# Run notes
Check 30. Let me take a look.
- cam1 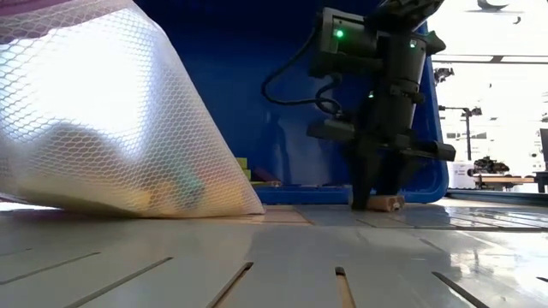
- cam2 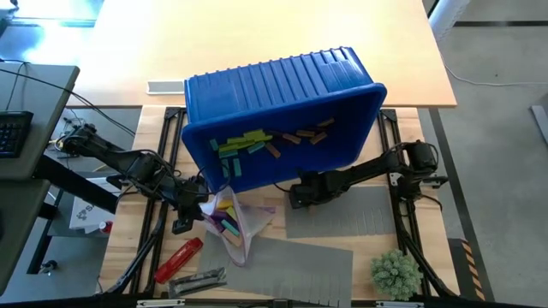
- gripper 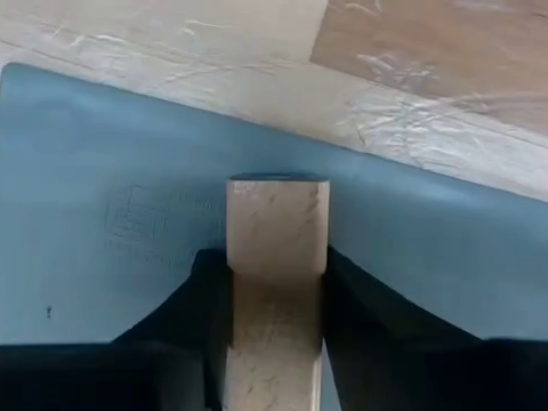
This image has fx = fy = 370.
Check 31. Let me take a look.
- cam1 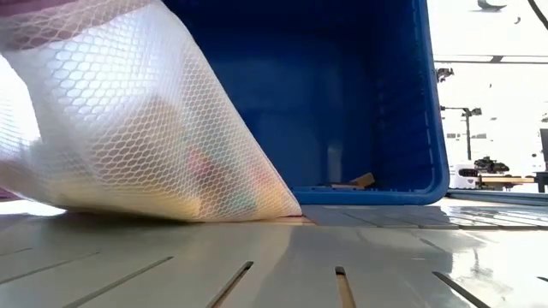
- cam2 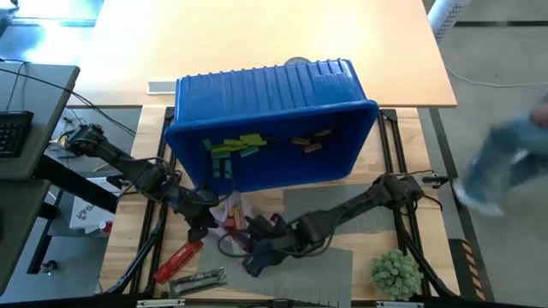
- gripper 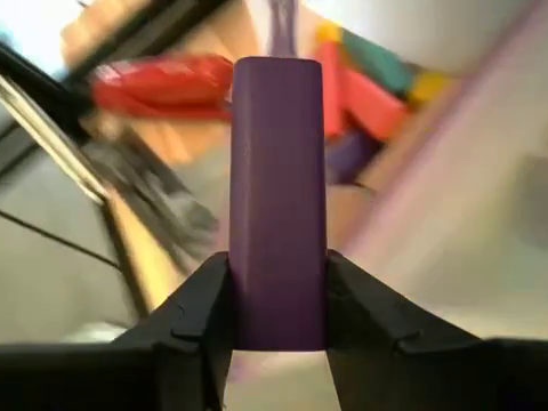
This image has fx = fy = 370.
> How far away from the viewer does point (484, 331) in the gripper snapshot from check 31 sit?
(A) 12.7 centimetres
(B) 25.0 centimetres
B
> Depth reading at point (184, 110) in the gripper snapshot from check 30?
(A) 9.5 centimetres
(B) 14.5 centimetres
A
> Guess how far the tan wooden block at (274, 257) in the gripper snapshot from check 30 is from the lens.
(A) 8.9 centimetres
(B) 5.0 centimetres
A
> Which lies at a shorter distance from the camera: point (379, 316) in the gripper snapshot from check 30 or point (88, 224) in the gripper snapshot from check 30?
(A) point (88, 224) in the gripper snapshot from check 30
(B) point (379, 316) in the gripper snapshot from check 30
B
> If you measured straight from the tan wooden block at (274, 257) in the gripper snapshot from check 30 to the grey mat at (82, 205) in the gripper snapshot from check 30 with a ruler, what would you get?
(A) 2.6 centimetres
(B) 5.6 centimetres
B
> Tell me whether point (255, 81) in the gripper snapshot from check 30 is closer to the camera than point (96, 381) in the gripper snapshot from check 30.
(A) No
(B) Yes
A
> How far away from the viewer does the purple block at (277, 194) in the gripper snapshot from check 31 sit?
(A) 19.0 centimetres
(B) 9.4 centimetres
B
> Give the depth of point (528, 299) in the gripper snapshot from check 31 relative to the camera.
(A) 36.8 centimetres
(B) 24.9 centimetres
B
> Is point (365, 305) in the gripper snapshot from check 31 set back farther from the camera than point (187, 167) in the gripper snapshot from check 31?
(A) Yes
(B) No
B
